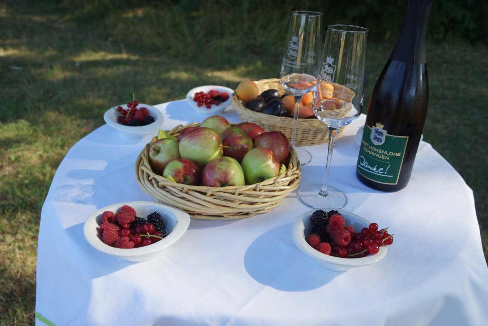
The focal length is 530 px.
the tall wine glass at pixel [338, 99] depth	73.5 cm
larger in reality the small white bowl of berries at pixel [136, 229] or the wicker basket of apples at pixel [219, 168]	the wicker basket of apples
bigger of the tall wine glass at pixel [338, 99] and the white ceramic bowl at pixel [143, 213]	the tall wine glass
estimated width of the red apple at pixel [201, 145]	6.5 cm
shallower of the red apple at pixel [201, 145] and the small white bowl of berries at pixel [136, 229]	the small white bowl of berries
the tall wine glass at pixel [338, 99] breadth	6.5 cm
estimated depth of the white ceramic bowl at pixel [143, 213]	72.0 cm
